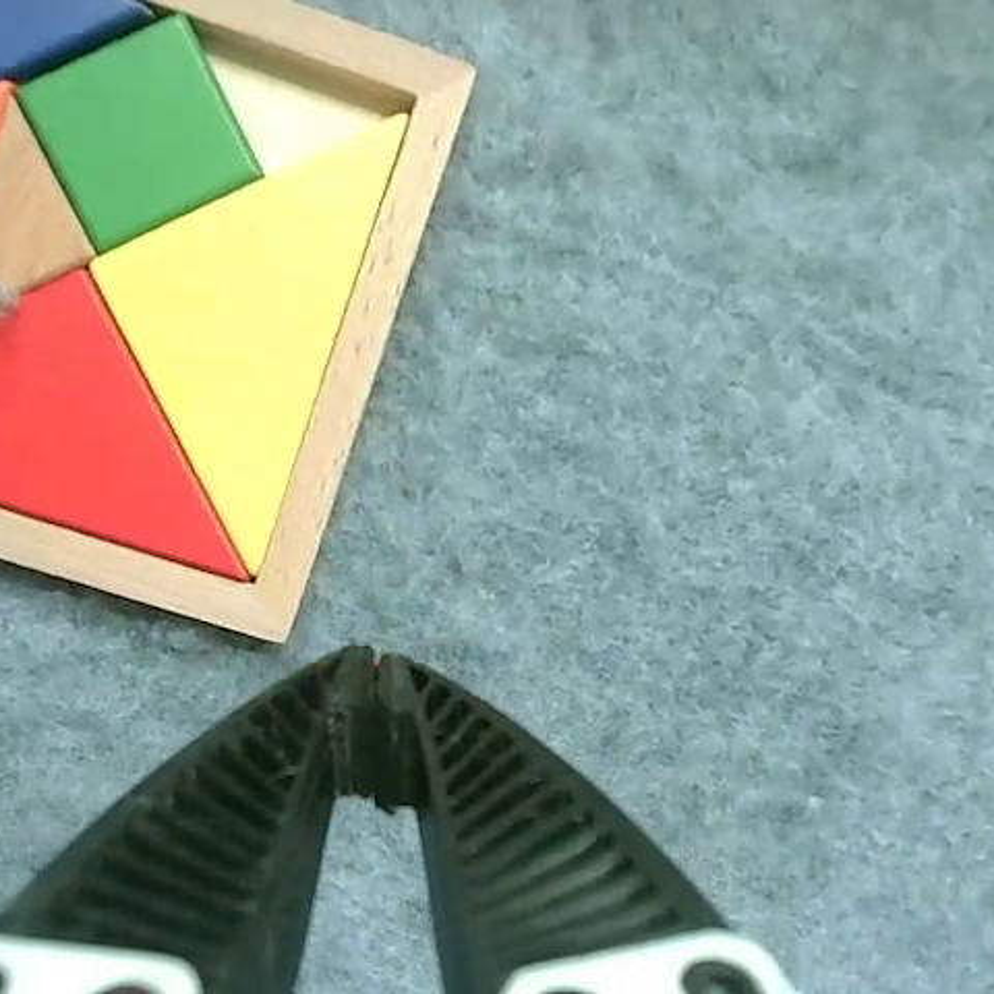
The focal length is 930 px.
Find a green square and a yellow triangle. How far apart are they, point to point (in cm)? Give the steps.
Green square: pixel (135, 125), depth ≈ 17.9 cm
Yellow triangle: pixel (228, 299), depth ≈ 18.2 cm
Gap across the image ≈ 3.7 cm
Depth gap = 18.2 - 17.9 = 0.3 cm
Total distance = sqrt(gap across the image^2 + depth gap^2) = sqrt(3.7^2 + 0.3^2) = 3.7 cm
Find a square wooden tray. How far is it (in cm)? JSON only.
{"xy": [305, 42], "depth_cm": 18.3}
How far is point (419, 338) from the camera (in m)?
0.195
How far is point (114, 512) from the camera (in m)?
0.182
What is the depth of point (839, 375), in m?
0.201
